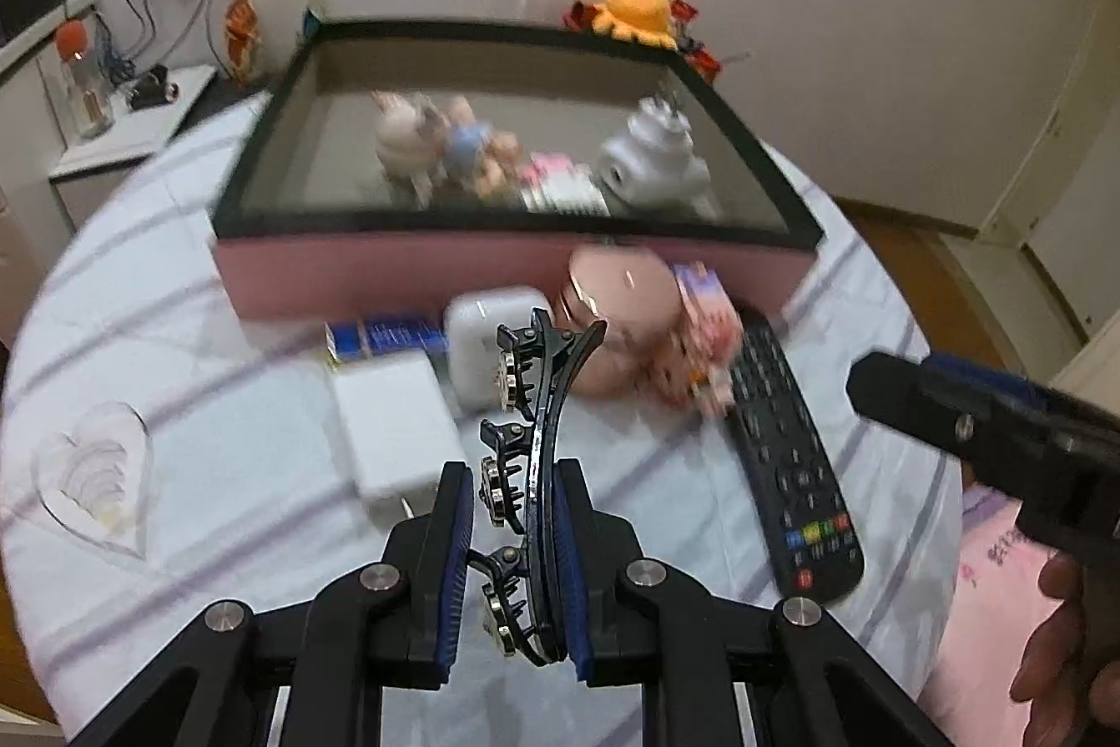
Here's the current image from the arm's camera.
To get to the white plug adapter in this view, which way must the doll slide, left or right?
right
Could you check if the white charger is to the left or right of the white plug adapter in this image?
left
Getting the blue flat packet to the white plug adapter means moving it which way on screen, right or left?
right
In the image, to move the doll to the pink box @ (518, 276), is the direction down or up?
down
Camera directions only: what left/right, up/down and forward/back move takes the pink box @ (518, 276) to the blue flat packet @ (385, 339)? (in millimetres)
left 55, down 27 and back 13
Is the width of the white charger greater than 70 mm?
No.
